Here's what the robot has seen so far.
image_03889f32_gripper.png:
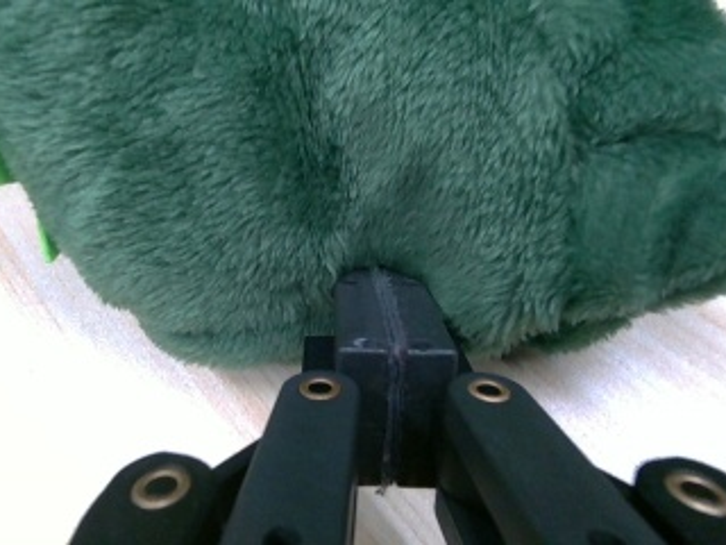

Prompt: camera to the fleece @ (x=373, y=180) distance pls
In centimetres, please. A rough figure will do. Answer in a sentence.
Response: The fleece @ (x=373, y=180) has a depth from the camera of 9 centimetres.

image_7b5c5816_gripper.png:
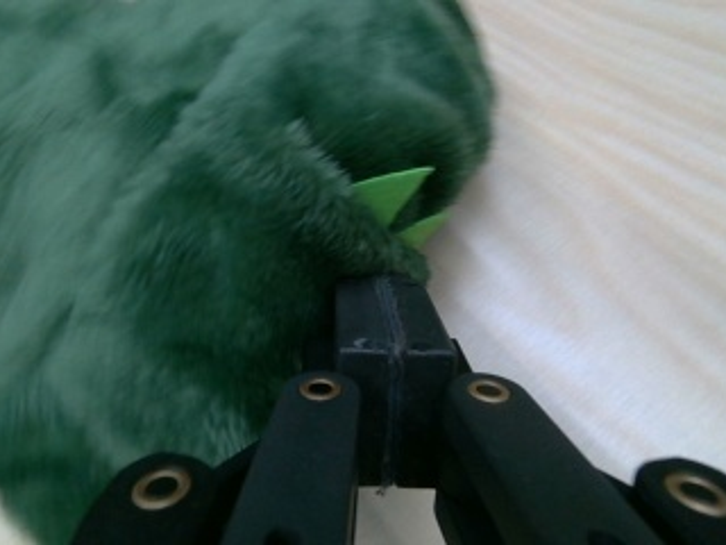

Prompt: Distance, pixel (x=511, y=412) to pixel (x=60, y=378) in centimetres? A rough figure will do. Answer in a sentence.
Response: As the crow flies, pixel (x=511, y=412) to pixel (x=60, y=378) is 7 centimetres.

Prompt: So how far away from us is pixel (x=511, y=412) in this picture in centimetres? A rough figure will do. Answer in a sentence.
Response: The distance from the camera to pixel (x=511, y=412) comes out to 7 centimetres.

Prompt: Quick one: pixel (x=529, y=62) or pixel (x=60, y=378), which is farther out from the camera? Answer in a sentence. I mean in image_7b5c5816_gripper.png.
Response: Of pixel (x=60, y=378) and pixel (x=529, y=62), the one sitting further away is pixel (x=529, y=62).

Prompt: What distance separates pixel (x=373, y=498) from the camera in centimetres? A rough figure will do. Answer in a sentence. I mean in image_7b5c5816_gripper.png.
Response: The z-distance from the camera to pixel (x=373, y=498) is 11 centimetres.

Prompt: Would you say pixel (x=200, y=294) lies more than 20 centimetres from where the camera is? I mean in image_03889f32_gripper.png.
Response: No.

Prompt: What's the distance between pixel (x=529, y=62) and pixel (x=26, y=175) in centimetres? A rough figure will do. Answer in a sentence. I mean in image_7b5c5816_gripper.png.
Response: The distance from pixel (x=529, y=62) to pixel (x=26, y=175) is 16 centimetres.

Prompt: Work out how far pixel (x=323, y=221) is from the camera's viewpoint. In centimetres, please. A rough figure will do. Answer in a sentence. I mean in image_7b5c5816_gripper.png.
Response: The range from the camera to pixel (x=323, y=221) is 9 centimetres.

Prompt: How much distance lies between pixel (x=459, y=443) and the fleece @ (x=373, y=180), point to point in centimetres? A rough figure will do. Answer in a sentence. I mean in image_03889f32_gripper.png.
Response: The 3D distance between pixel (x=459, y=443) and the fleece @ (x=373, y=180) comes to 5 centimetres.

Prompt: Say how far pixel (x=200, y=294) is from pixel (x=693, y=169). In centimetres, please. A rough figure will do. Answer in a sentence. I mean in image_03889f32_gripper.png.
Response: As the crow flies, pixel (x=200, y=294) to pixel (x=693, y=169) is 9 centimetres.

